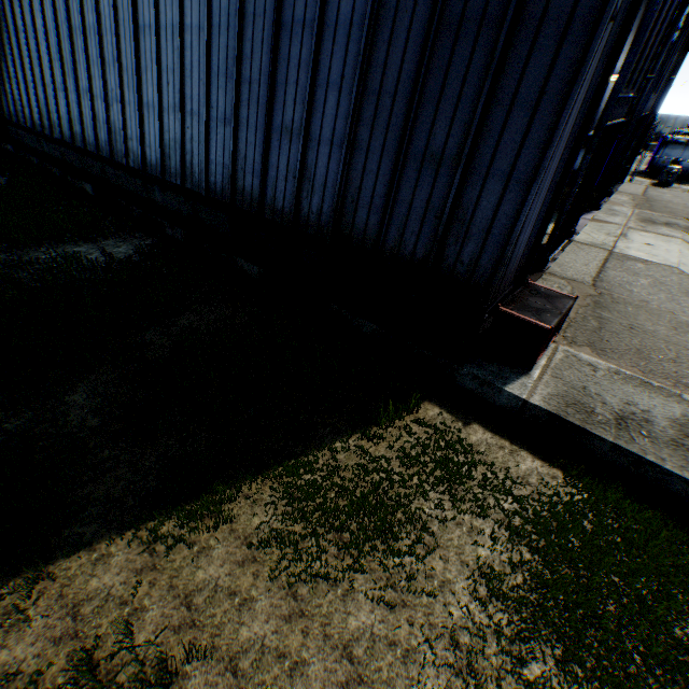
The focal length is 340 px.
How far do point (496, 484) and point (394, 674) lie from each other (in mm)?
3271

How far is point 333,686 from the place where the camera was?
412cm

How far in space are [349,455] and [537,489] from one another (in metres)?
3.45

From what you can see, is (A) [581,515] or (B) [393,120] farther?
(B) [393,120]

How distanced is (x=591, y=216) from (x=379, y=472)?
18930 millimetres

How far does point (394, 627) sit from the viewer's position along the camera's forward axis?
4.59m

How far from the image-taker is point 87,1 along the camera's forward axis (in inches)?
529

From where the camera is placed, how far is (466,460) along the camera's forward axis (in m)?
6.70

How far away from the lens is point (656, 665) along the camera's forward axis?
14.4 feet

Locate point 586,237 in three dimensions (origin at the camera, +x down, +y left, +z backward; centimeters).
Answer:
(-479, -1080, -1539)

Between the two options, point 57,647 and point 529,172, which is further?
point 529,172

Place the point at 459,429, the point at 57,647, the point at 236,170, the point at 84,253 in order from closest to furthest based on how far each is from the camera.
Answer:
the point at 57,647 → the point at 459,429 → the point at 236,170 → the point at 84,253

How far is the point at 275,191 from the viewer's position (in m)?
9.99

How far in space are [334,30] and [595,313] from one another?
10031mm

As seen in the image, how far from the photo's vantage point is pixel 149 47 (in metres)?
11.9

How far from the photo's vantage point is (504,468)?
6.51m

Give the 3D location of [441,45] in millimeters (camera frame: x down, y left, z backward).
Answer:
(-5627, -1835, -6488)

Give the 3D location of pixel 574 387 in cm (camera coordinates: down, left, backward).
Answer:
(93, -502, -753)

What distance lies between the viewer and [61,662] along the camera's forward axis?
4.14 metres

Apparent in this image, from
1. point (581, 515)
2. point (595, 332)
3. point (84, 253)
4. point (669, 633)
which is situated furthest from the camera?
point (84, 253)

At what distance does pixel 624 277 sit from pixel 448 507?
11.6 meters

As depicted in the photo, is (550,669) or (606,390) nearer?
(550,669)

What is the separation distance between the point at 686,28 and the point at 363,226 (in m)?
20.2
